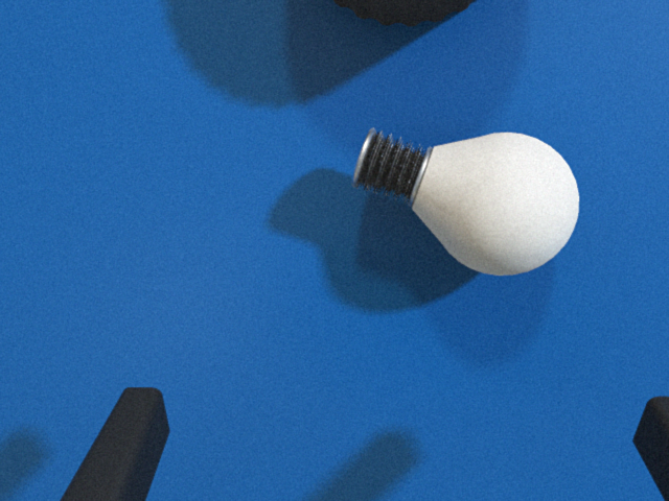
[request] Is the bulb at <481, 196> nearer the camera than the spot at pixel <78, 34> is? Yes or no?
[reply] Yes.
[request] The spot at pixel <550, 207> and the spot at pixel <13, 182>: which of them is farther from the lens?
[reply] The spot at pixel <13, 182>.
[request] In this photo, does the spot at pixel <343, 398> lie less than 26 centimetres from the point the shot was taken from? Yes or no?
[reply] Yes.
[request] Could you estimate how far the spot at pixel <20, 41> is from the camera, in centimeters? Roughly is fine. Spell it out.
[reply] Fifteen centimetres.
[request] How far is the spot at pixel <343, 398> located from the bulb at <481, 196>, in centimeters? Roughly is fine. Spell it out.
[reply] Seven centimetres.
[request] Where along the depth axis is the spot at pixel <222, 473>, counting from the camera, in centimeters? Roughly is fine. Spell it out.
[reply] Sixteen centimetres.
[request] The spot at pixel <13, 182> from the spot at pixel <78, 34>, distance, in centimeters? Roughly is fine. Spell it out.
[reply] Four centimetres.
